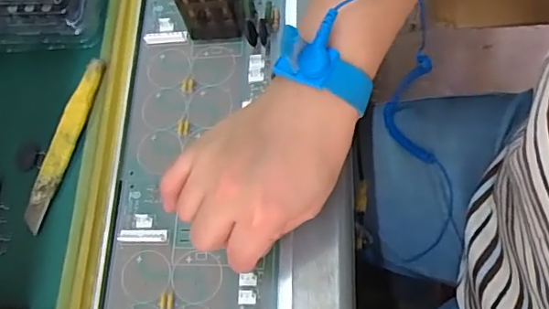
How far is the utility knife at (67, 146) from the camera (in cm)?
39.3
